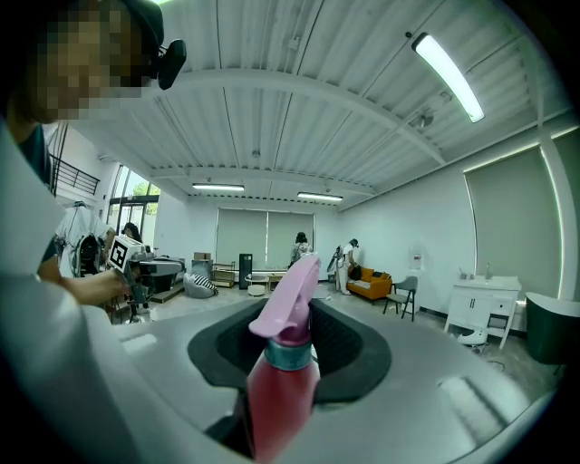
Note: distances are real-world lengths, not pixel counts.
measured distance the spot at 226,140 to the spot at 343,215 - 4.8 m
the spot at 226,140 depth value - 1.9 m
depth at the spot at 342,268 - 3.8 m
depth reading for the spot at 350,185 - 3.3 m
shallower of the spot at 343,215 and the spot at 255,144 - the spot at 255,144
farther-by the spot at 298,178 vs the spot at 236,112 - 1.6 m
